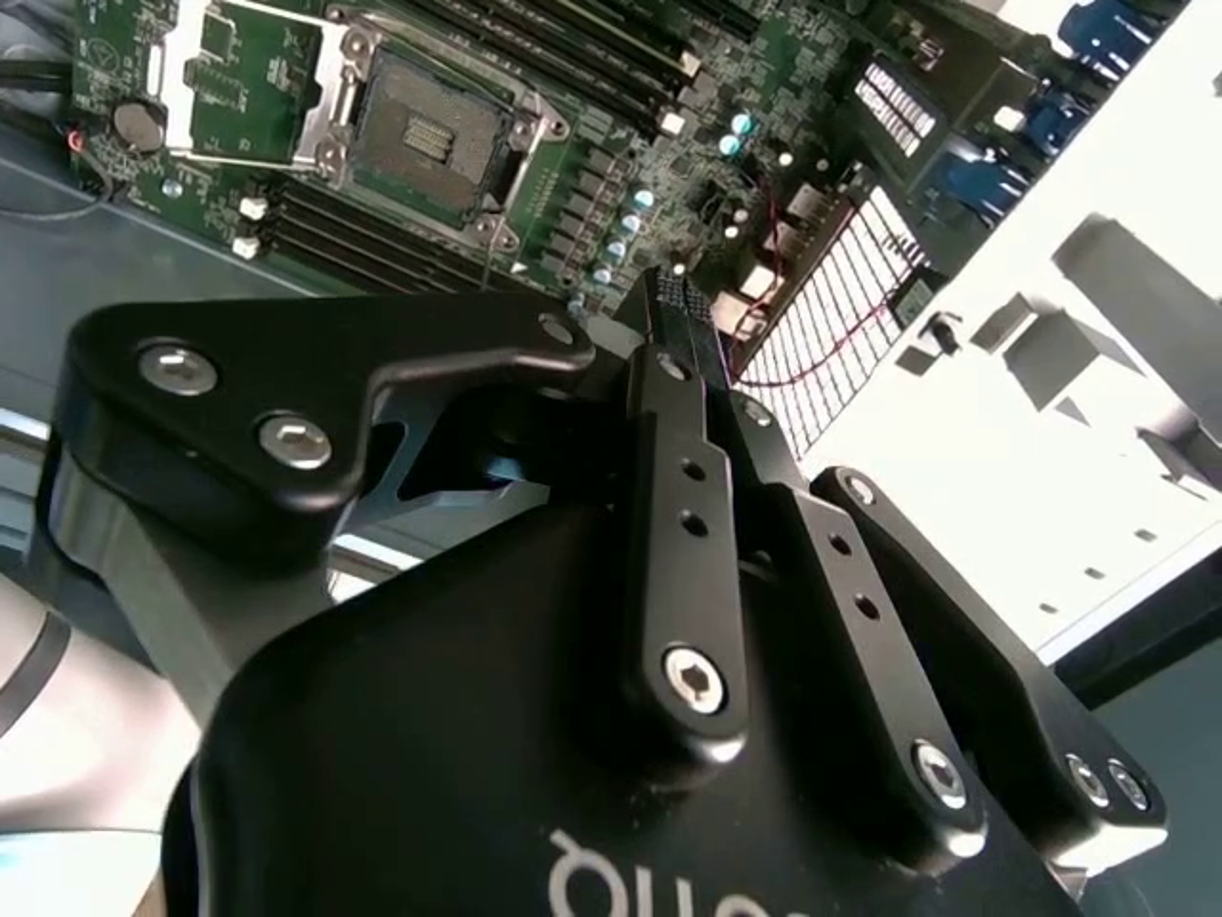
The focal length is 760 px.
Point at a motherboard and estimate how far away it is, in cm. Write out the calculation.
Position in the image: (558, 148)
Edge pixels: (90, 155), (821, 155)
Size in the image = 821 - 90 = 731 px
True size: about 32.0 cm
Depth = focal length * true size / size in the image = 760 * 32.0 / 731 = 33.3 cm
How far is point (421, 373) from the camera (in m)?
0.10
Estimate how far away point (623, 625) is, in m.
0.07
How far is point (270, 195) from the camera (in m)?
0.33
